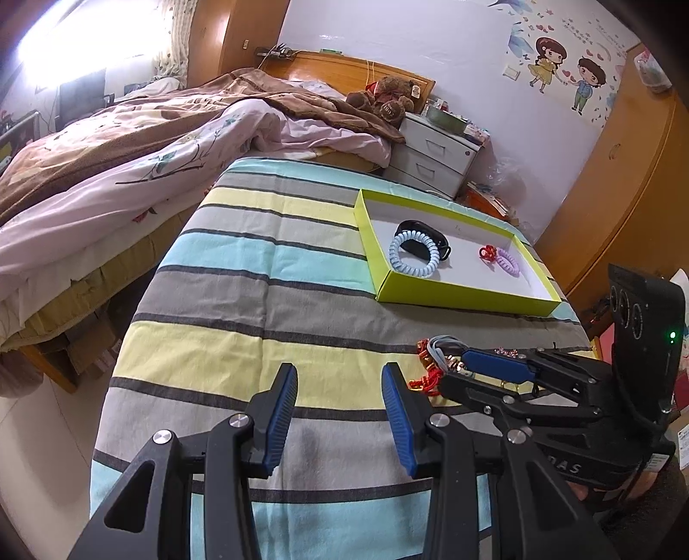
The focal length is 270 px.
Query: Answer this for the image: the point at <541, 209> closer to the camera than the point at <263, 94>?
Result: Nope.
Query: Depth to the point at <478, 355>, please.
Result: 177 mm.
Query: Is the point at <459, 396> nearer the camera than the point at <293, 157>, or is it the reverse?
Result: The point at <459, 396>.
Query: Looking at this photo, is the point at <257, 369> or the point at <364, 186> farther from where the picture was taken?
Result: The point at <364, 186>.
Query: Tell me the distance between the point at <478, 355> and the point at <263, 94>.
Result: 1524 mm.
